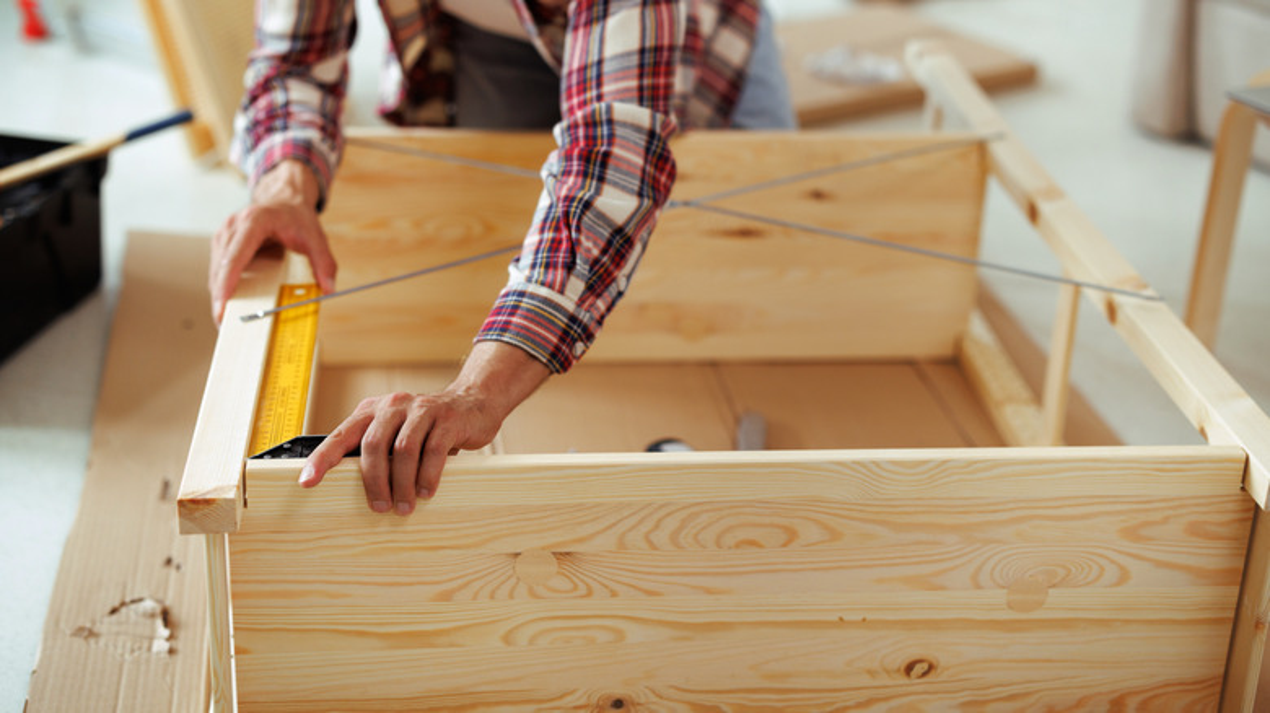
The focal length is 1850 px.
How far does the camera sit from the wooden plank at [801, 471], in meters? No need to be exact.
1.51 meters or so.
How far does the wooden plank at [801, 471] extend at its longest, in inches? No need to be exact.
32 inches or so.
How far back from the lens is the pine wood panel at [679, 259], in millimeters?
Somewhere near 2173 millimeters.
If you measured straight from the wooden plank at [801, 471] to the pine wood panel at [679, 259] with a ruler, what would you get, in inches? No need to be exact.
Estimated: 28 inches.
